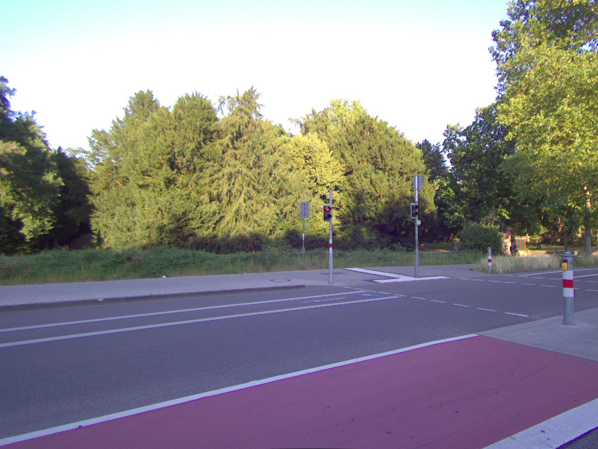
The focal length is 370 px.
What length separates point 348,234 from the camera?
124 ft

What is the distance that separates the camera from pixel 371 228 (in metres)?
38.6

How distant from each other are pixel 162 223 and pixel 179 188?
3363mm

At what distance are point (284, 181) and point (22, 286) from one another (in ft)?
83.2

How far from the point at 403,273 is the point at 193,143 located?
82.6 ft

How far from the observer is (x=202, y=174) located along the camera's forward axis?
118 feet

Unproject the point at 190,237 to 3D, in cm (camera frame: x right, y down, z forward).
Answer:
(-981, 116, 3388)

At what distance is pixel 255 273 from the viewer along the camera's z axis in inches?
611

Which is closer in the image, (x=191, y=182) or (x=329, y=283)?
(x=329, y=283)

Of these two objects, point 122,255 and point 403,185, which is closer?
point 122,255

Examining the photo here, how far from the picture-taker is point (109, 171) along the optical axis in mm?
45235

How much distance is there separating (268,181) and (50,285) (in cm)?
2316

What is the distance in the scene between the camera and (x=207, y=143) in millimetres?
35192

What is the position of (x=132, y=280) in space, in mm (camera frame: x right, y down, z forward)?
(-5837, 1896, 13141)

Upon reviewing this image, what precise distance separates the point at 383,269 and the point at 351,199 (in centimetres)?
2204

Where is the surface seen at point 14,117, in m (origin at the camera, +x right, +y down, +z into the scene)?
(-27.26, -9.85, 36.47)

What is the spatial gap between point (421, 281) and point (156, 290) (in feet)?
29.0

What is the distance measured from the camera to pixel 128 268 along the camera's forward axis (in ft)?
48.9

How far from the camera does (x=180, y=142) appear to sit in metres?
35.3

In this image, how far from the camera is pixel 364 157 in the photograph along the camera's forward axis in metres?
42.0

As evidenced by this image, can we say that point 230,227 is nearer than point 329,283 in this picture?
No

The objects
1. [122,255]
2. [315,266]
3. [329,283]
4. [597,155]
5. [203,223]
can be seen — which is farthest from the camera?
[203,223]

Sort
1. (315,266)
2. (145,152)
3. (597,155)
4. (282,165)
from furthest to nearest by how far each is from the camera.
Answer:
1. (282,165)
2. (145,152)
3. (597,155)
4. (315,266)
